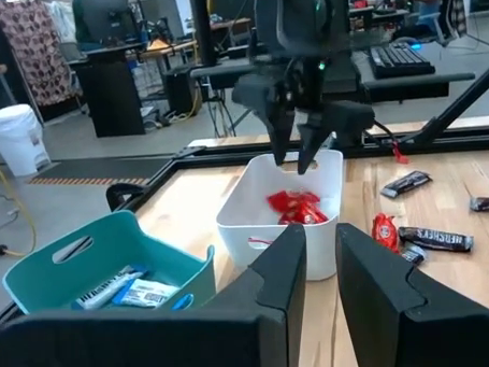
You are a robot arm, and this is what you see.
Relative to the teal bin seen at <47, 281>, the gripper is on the right.
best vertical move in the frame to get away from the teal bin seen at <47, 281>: up
